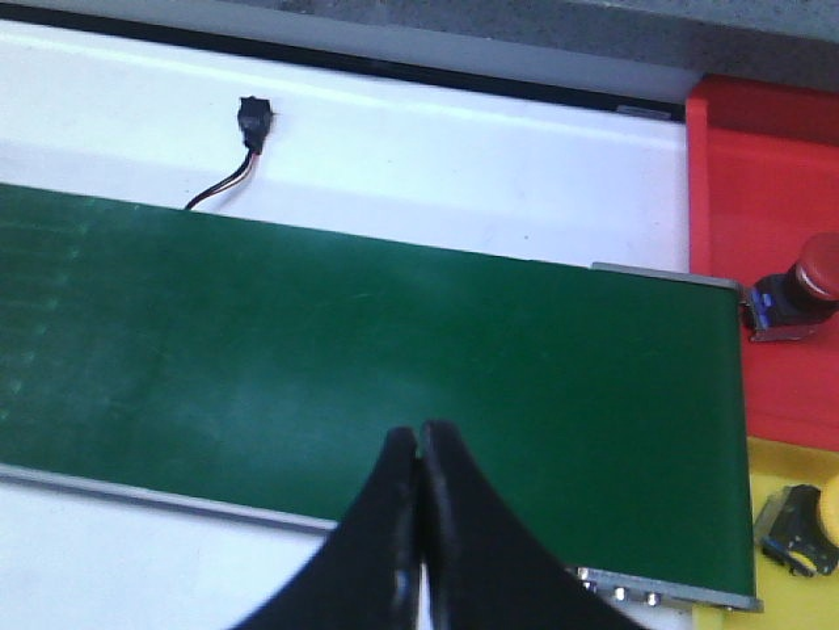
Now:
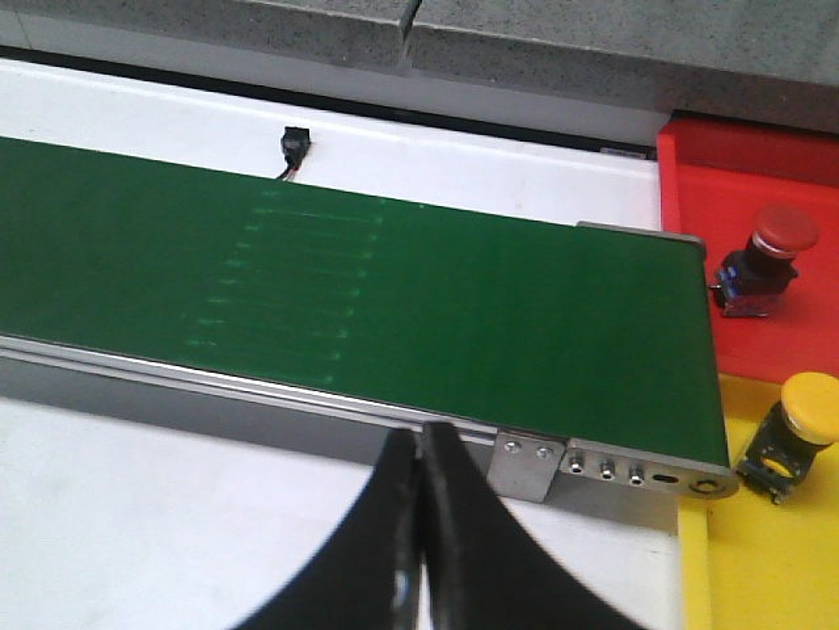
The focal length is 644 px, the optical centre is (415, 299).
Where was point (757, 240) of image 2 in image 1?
[800, 275]
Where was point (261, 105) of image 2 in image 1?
[210, 59]
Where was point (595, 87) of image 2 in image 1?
[616, 47]
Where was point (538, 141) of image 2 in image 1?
[543, 98]
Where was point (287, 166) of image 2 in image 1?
[247, 151]
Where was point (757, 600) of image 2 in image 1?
out of view
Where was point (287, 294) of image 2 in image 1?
[253, 385]
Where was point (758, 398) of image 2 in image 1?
[784, 456]
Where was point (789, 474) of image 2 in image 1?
[815, 568]
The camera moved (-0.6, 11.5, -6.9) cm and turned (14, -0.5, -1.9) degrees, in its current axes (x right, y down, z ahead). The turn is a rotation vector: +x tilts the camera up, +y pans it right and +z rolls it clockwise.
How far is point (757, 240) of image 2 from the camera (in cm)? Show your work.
Match in image 1: (800, 275)
Lens distortion: small
Without the rotation = (800, 275) rotated by (-14, 0.5, 1.9) degrees = (815, 448)
Shift in y = 448 - 240 = 208 px
Pixels from centre = 448 - 299 = 149 px
Depth = (focal length * move down - pixels from centre * move ahead) / shift = (644 * 11.5 - 149 * (-6.9)) / 208 = (7406 - (-1028.1)) / 208 = 8434.1 / 208 = 40.5 cm
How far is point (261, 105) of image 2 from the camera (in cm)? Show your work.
Match in image 1: (210, 59)
Lens distortion: small
Without the rotation = (210, 59) rotated by (-14, 0.5, 1.9) degrees = (233, 221)
Shift in y = 221 - 105 = 116 px
Pixels from centre = 221 - 299 = -78 px
Depth = (focal length * move down - pixels from centre * move ahead) / shift = (644 * 11.5 - (-78) * (-6.9)) / 116 = (7406 - 538.2) / 116 = 6867.8 / 116 = 59.2 cm
